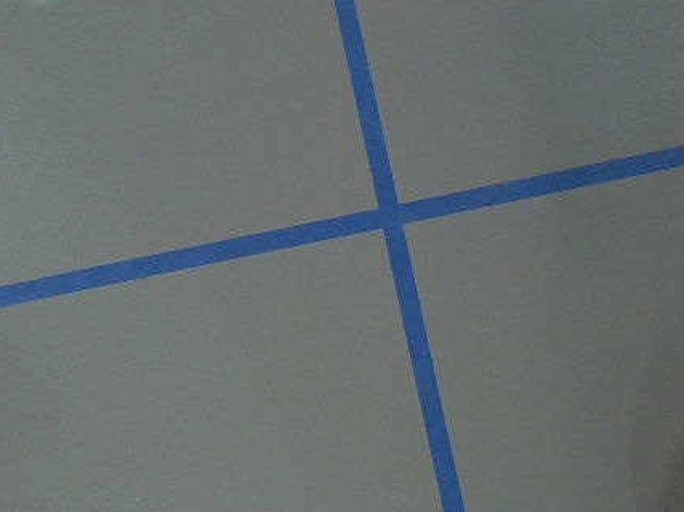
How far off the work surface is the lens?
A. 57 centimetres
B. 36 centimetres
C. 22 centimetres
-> B
